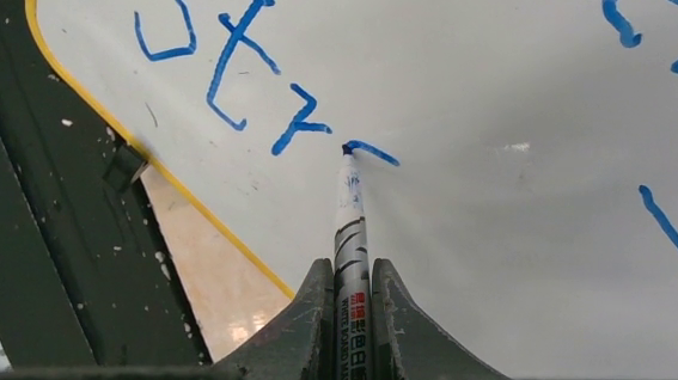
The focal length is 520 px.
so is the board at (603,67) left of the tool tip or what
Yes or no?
no

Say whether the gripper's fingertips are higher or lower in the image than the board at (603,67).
lower

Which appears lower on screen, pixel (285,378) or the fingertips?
pixel (285,378)

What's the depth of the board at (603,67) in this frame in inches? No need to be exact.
roughly 5 in

